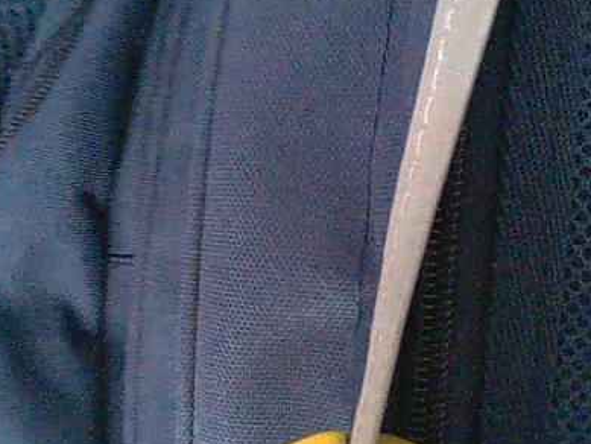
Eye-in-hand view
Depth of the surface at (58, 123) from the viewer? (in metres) about 0.133 metres
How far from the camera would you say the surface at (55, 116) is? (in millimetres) about 133 millimetres
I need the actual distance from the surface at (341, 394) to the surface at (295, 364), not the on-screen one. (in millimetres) about 9 millimetres
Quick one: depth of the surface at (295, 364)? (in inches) about 3.9 inches
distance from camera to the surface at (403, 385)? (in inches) about 3.5 inches
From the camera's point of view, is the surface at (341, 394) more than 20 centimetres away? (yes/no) no
